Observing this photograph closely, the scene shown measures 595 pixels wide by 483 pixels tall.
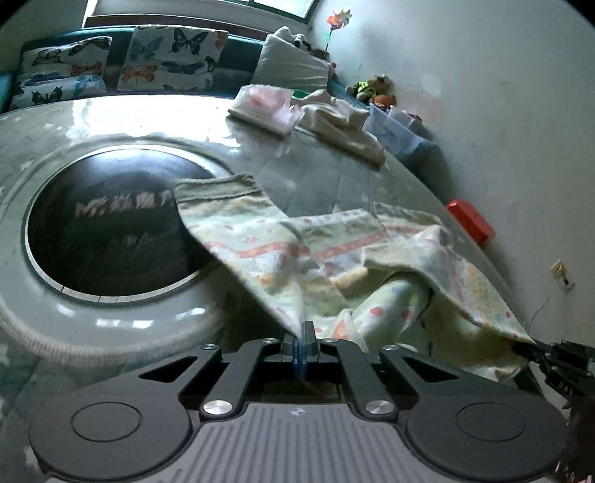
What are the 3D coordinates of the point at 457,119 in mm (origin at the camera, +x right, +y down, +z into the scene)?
(997, -895, 1362)

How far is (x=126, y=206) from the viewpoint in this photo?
23.1cm

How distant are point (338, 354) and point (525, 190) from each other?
5.504 feet

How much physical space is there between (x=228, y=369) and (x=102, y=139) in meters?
0.380

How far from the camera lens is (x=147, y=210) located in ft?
0.784

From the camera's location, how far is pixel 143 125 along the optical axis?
0.338 m

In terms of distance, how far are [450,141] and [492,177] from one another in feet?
1.190

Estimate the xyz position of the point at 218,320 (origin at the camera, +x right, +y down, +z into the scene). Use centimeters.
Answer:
(-6.0, 4.4, 19.5)

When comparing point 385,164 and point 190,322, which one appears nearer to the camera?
point 190,322

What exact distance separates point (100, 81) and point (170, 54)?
0.444 metres

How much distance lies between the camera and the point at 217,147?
0.362 meters

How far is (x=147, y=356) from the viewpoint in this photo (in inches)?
6.02

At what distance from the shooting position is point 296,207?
13.02 inches

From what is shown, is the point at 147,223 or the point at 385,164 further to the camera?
the point at 385,164

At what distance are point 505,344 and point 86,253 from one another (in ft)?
1.333

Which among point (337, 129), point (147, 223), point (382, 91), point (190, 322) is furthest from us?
point (382, 91)

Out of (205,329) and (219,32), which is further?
(219,32)

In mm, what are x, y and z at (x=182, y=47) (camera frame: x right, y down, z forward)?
(-703, -1279, 1169)

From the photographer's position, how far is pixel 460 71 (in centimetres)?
122.8

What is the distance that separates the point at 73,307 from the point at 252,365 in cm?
16.3

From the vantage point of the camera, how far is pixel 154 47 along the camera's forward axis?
42.42 inches

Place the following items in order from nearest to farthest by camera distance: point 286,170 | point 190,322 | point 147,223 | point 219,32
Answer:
point 190,322, point 147,223, point 286,170, point 219,32

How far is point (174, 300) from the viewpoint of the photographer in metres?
0.192
